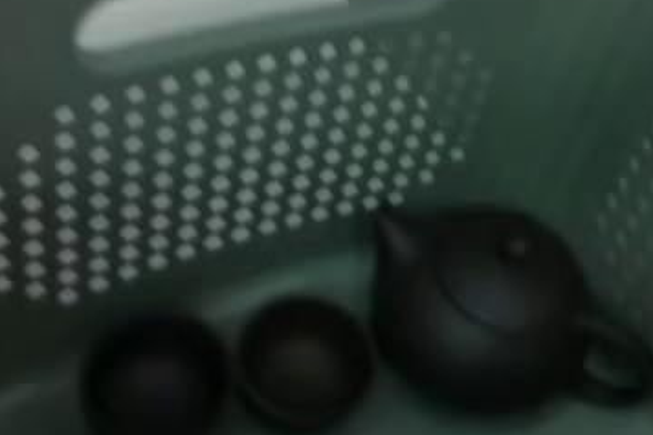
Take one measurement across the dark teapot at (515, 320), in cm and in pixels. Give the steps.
Physical size ≈ 6.9 cm
Endpoints: (515, 211), (515, 410)
Apparent size = 410 - 211 = 199 px
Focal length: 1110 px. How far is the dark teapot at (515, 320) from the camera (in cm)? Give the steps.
Depth = focal length · physical size / apparent size = 1110 · 6.9 / 199 = 38.5 cm
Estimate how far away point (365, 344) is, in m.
0.392
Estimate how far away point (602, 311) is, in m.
0.428
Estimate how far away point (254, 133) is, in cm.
35.5
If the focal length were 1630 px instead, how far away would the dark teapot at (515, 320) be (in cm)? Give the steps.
Depth = focal length · physical size / apparent size = 1630 · 6.9 / 199 = 56.5 cm
